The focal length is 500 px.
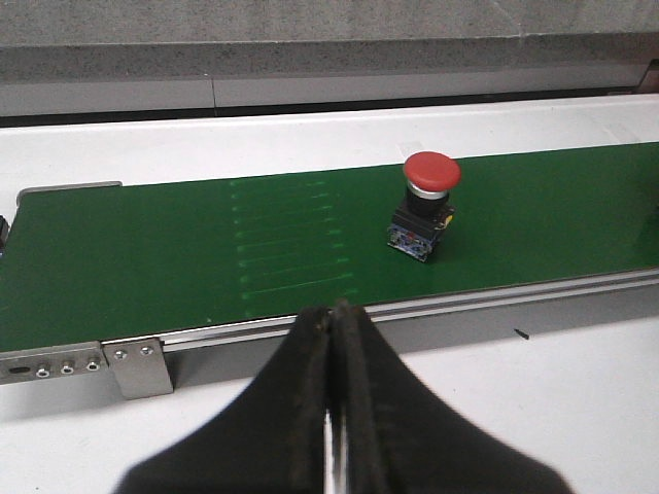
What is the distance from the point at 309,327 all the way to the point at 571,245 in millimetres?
345

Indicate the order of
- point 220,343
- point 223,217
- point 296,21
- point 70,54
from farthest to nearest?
point 296,21 > point 70,54 > point 223,217 > point 220,343

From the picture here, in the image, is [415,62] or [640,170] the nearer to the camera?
[640,170]

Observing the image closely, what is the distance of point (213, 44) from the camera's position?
549 mm

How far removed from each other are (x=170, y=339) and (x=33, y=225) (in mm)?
149

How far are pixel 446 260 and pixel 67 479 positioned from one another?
29.0 centimetres

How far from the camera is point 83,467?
0.325 m

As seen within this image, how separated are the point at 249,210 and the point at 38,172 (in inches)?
10.47

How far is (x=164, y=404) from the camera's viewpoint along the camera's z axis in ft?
1.174

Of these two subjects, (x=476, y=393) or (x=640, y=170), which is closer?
(x=476, y=393)

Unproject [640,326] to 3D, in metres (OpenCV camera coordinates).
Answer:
(0.260, 0.086, 0.426)

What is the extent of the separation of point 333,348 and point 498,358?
32.7cm

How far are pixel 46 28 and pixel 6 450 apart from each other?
0.426 metres

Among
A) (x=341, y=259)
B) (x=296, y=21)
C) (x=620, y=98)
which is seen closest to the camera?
(x=341, y=259)

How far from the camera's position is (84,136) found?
570mm

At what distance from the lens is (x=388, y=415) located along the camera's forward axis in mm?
73

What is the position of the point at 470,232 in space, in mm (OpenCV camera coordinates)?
(110, 6, 399)

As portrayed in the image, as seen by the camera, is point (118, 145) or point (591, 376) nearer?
point (591, 376)

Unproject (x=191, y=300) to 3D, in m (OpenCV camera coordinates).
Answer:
(-0.093, 0.051, 0.338)

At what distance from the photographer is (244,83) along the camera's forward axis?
0.597 meters

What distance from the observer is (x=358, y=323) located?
0.106 metres

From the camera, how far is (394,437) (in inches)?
2.64

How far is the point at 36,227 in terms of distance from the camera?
1.236 ft
